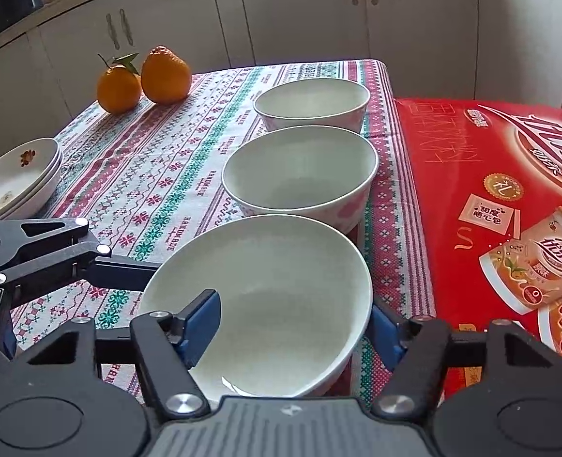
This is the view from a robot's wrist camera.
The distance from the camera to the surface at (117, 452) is 4 cm.
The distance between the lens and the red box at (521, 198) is 27 cm.
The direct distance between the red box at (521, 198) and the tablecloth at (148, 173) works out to 38 cm.
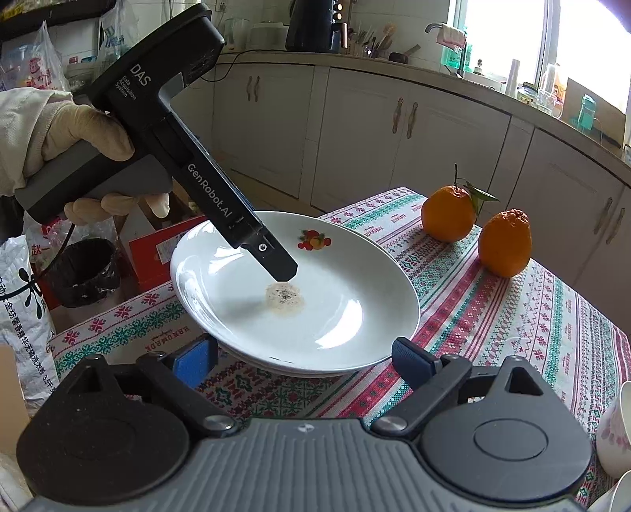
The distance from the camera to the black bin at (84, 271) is 78 cm.
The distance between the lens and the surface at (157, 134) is 13 cm.
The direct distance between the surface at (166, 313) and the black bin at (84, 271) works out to 82 cm.
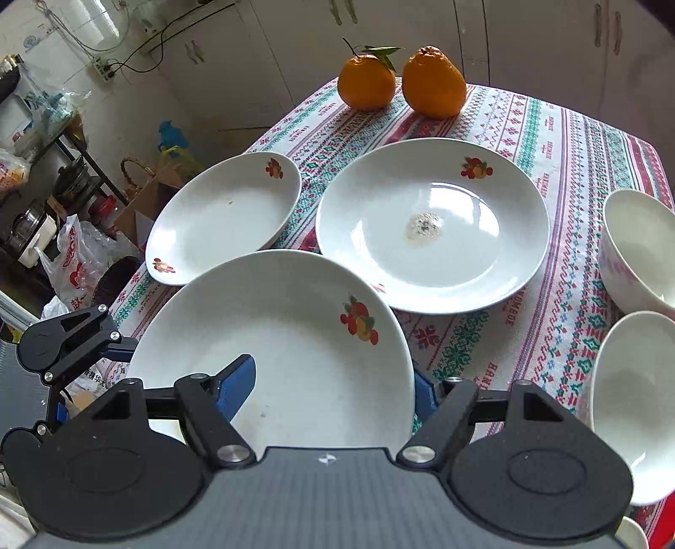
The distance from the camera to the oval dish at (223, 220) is 33 cm.
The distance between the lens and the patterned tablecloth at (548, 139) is 27 cm.
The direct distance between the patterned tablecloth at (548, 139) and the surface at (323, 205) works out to 29 cm.
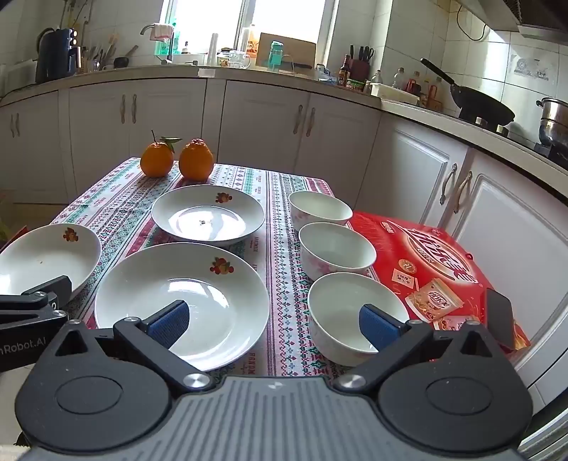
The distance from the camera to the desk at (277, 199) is 56 cm.
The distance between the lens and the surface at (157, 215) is 38 cm.
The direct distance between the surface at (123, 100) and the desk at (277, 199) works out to 101 cm.
